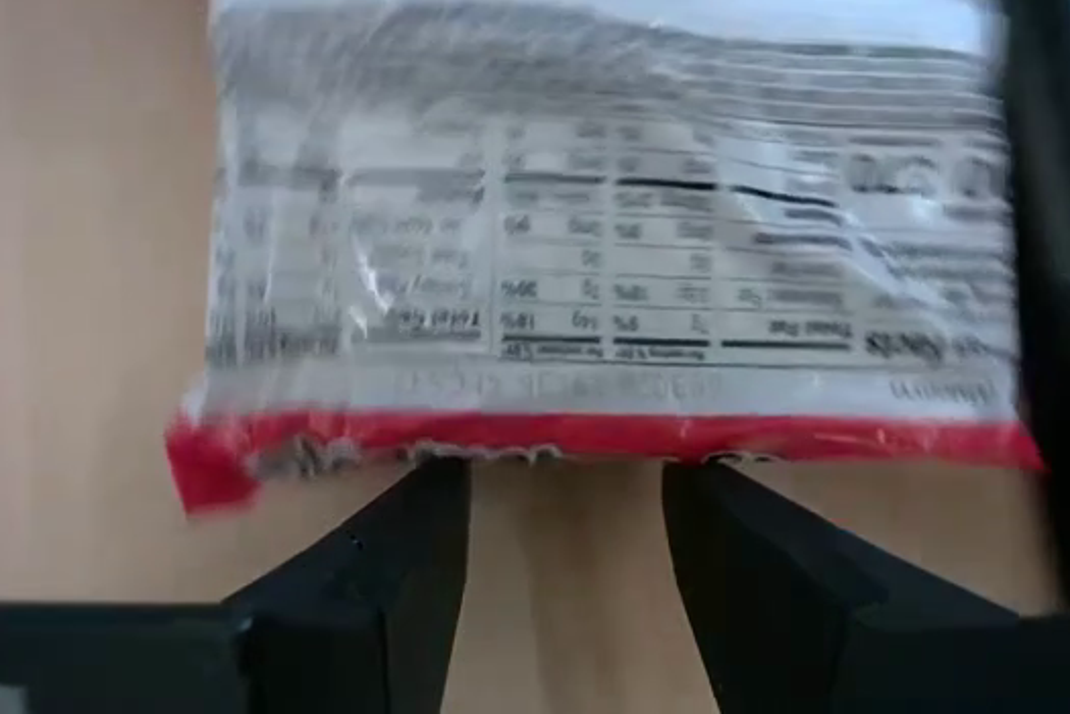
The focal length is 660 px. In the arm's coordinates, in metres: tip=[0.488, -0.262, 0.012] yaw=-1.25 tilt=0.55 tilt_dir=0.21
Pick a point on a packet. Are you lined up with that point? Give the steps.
Packet: pixel (610, 268)
Spot straight below the gripper: (563, 468)
Error right in the image ≈ 0.005 m
Error up in the image ≈ 0.028 m
Image right, in the arm's axes = (cos(yaw), sin(yaw)) = (cos(-1.25), sin(-1.25)) = (0.315, -0.949)
Image up, in the arm's axes = (-sin(yaw), cos(yaw)) = (0.949, 0.315)
Move = error right × image right + error up × image up = 0.005 × (0.315, -0.949) + 0.028 × (0.949, 0.315) = (0.028, 0.004) m
New position = tip + move = (0.488, -0.262) + (0.028, 0.004) = (0.516, -0.258) m
Distance to move = √(0.028² + 0.004²) = 0.028 m
Lined up (within 0.02 m)? 0.028 ≥ 0.02, so no
